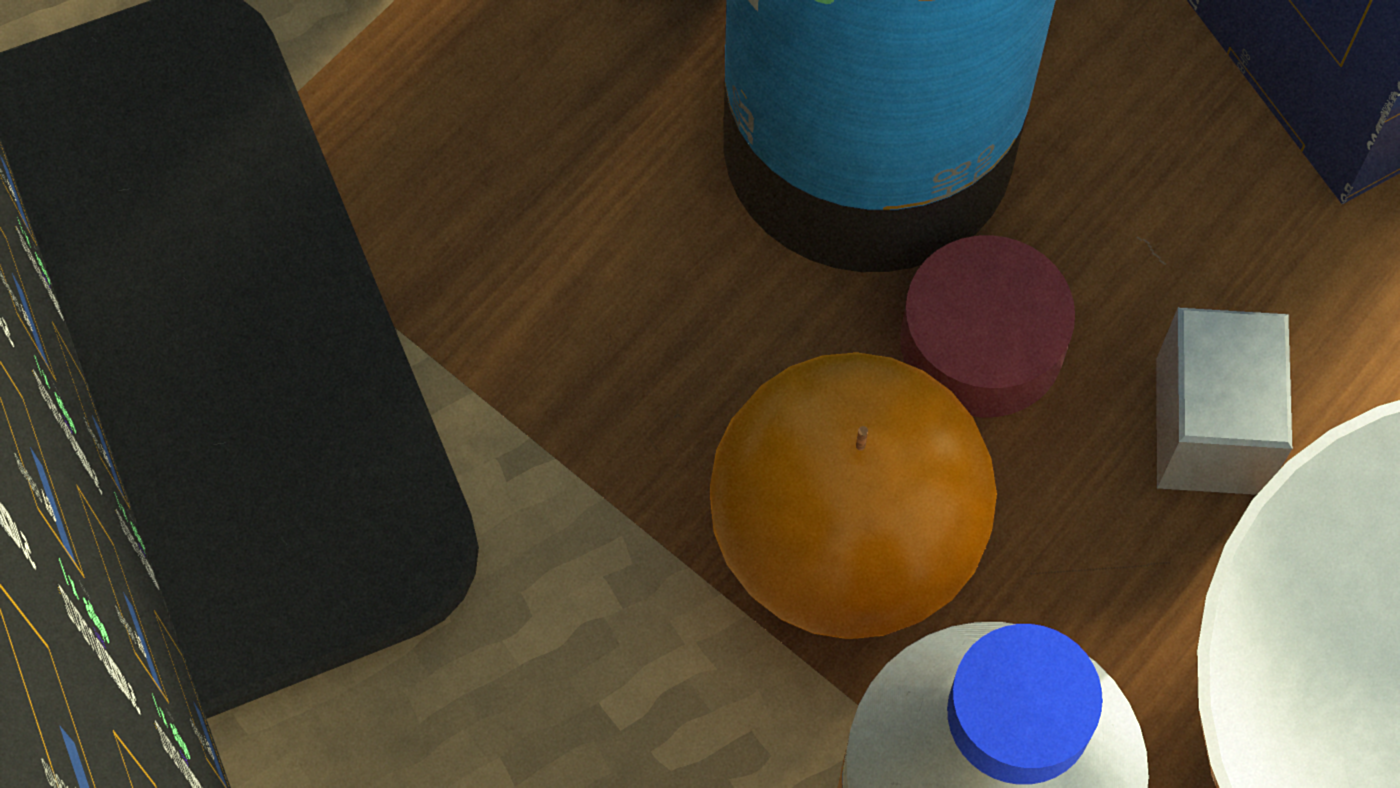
**At what distance from the camera does the cap appear (centimetres)? A rough figure will do.**
About 71 centimeters.

**Any idea how wide the block at [1223, 401] is (centimetres)? A rough figure will do.**
Just about 4 centimeters.

**Tell me the distance between the cap at [989, 323] and the block at [1223, 401]. (Unit: centimetres) A rough figure will do.**
That's roughly 7 centimeters.

